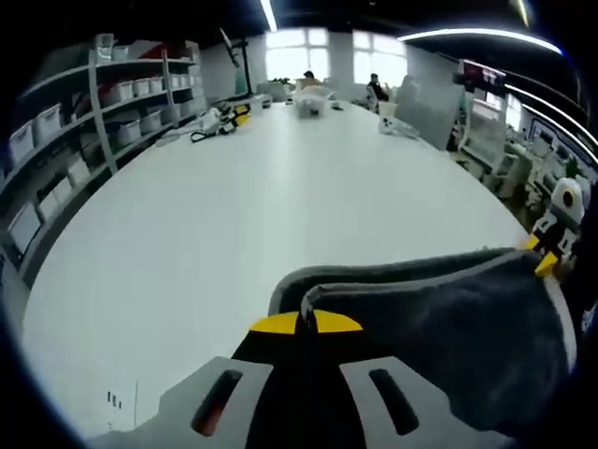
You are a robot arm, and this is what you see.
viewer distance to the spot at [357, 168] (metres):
0.35
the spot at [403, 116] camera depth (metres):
0.86
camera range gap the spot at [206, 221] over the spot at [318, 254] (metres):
0.05
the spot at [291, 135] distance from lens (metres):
0.55
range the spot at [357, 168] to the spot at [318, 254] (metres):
0.22
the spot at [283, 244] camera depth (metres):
0.21
